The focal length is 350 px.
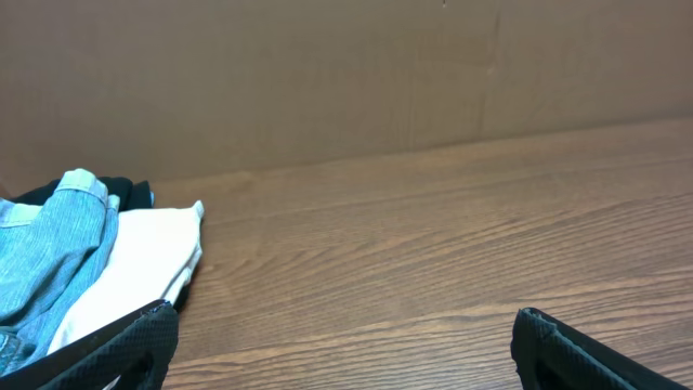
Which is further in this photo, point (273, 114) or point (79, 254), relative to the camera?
point (273, 114)

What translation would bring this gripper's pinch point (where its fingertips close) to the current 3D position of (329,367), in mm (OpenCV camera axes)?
(-13, 100, 177)

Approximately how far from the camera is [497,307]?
31.6 cm

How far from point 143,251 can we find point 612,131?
31.99 inches

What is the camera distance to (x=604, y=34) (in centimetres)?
61.5

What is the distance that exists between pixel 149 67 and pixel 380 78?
0.342 metres

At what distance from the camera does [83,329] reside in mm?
264

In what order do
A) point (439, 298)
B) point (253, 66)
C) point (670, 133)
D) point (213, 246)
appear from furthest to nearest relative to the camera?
point (670, 133)
point (253, 66)
point (213, 246)
point (439, 298)

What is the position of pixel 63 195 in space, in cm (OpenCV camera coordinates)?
(-32.4, -0.1, 39.6)

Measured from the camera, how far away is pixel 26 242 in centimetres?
36.2

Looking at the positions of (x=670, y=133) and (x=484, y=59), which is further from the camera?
(x=670, y=133)

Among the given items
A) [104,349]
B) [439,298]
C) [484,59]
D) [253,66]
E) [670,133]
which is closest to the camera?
[104,349]

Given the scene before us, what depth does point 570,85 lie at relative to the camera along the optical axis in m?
0.652

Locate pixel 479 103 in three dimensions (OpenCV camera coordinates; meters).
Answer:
(0.237, -0.167, 0.631)

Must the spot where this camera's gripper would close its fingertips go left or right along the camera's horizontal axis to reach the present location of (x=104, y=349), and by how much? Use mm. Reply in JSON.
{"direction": "left", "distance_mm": 46}

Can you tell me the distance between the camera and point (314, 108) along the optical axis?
22.57 inches

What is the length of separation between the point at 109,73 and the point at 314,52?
29.0 cm

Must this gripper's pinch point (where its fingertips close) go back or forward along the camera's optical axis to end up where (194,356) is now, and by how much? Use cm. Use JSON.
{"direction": "forward", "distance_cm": 19.3}

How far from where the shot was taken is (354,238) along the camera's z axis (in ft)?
1.375

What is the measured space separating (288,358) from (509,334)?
18.3 cm

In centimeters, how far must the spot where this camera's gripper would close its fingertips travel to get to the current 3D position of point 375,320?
23.0

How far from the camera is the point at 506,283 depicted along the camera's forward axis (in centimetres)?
34.1

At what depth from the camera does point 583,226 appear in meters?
0.413

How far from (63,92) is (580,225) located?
2.318 feet

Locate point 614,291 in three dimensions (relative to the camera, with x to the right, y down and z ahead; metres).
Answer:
(0.247, 0.089, 0.322)

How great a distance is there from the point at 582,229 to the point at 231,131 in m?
0.508
